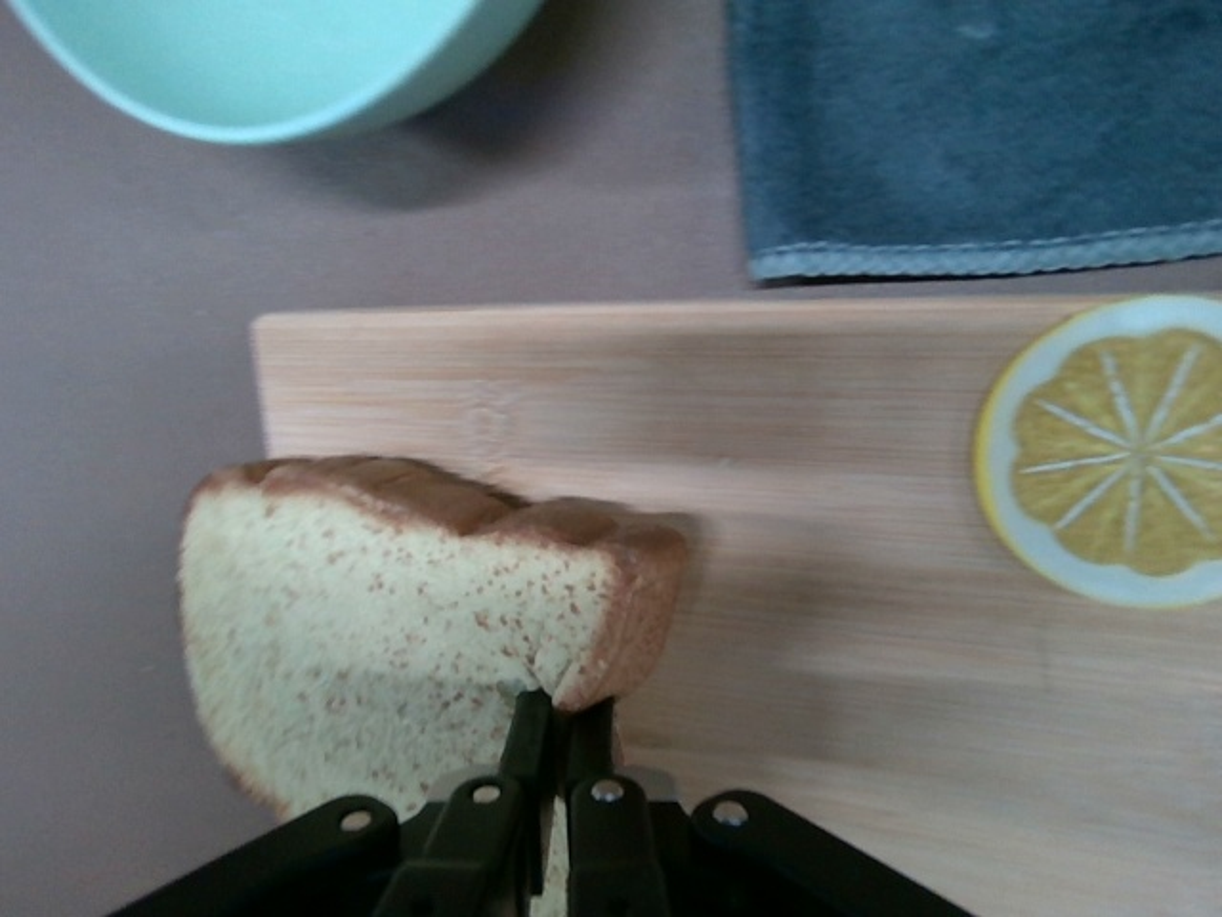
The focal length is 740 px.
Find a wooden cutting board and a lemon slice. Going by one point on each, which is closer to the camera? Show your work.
Wooden cutting board: at (1003, 734), depth ≈ 15.6 cm
Lemon slice: at (1100, 421), depth ≈ 13.5 cm
Compare the depths: 13.5 < 15.6
Closer to the camera: lemon slice
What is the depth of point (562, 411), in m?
0.172
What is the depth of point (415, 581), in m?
0.157
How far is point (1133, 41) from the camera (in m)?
0.129
